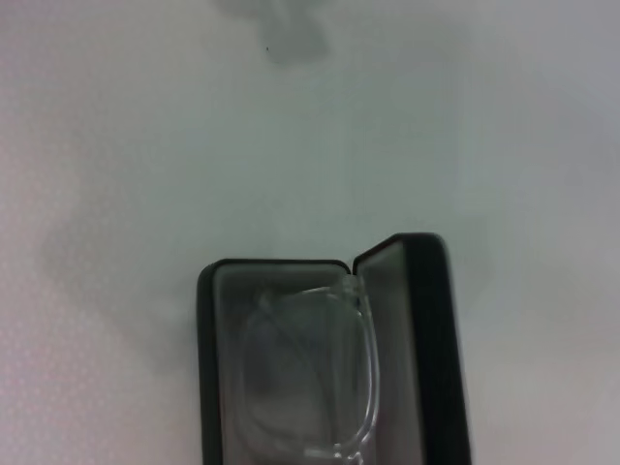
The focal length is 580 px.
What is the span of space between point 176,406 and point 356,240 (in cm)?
10.6

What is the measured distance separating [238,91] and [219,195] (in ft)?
0.165

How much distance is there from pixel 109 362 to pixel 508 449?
0.189 metres

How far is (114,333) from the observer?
0.219m

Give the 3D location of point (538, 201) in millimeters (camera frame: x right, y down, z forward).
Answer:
(124, -18, 331)

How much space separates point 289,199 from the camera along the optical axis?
0.858ft

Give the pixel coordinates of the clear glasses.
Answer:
(320,387)

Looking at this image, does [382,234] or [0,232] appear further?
[382,234]

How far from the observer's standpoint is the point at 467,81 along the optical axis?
329 millimetres

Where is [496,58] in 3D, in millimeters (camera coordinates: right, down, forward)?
(104, -101, 341)

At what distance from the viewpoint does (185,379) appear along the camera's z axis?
0.226m

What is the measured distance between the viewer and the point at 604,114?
1.222 feet

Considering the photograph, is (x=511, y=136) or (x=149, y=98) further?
(x=511, y=136)

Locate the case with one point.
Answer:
(205, 368)

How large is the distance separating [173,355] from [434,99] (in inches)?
7.49

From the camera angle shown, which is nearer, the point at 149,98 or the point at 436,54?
the point at 149,98

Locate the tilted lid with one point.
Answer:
[432,339]

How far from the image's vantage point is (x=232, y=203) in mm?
249

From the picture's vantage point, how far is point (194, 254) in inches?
9.30

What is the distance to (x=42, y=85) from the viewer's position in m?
0.226
